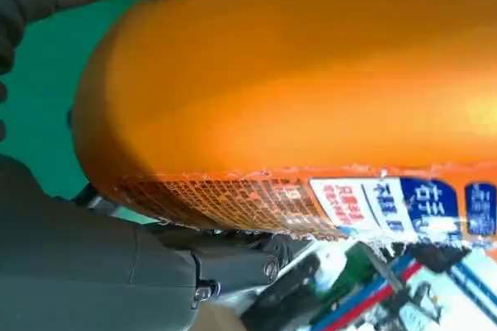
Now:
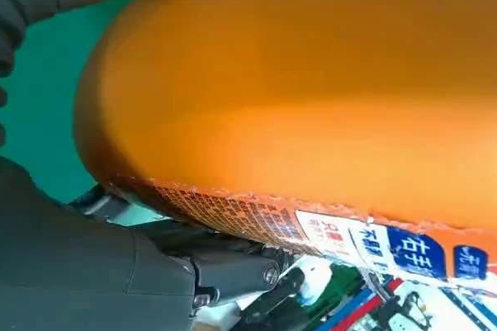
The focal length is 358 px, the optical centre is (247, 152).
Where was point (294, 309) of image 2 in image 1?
[306, 296]
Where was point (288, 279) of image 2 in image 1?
[303, 265]
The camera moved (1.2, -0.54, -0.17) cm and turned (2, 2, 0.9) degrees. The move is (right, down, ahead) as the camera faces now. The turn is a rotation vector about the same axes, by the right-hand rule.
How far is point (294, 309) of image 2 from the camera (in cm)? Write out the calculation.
Same point in image 1: (306, 296)
Lens distortion: small
Corrected for the turn = (306, 296) rotated by (-2, -2, -0.9) degrees = (296, 309)
Shift in x = 296 - 294 = 2 px, too small to triangulate
Depth ≈ 104.9 cm
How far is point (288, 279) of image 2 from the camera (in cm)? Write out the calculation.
Same point in image 1: (303, 265)
Lens distortion: small
Corrected for the turn = (303, 265) rotated by (-2, -2, -0.9) degrees = (293, 277)
Shift in x = 293 - 288 = 5 px, too small to triangulate
Depth ≈ 88.8 cm
